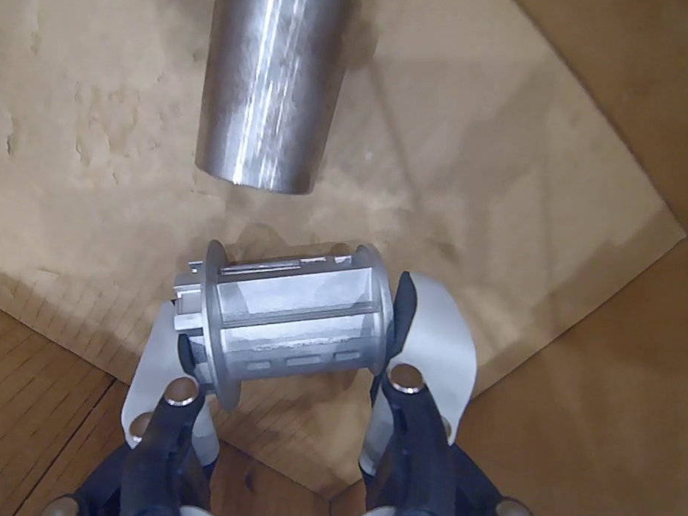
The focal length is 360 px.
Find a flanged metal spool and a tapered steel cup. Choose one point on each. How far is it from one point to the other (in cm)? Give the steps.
Flanged metal spool: pixel (284, 307), depth ≈ 10.5 cm
Tapered steel cup: pixel (273, 77), depth ≈ 9.1 cm
Difference across the image ≈ 6.0 cm
Depth difference = 10.5 − 9.1 = 1.4 cm
Distance = √(difference across the image² + depth difference²) = √(6.0² + 1.4²) = 6.2 cm
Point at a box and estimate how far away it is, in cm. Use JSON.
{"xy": [583, 39], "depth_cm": 9.3}
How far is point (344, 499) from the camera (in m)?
0.210
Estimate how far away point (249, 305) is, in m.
0.104
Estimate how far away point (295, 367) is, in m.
0.107
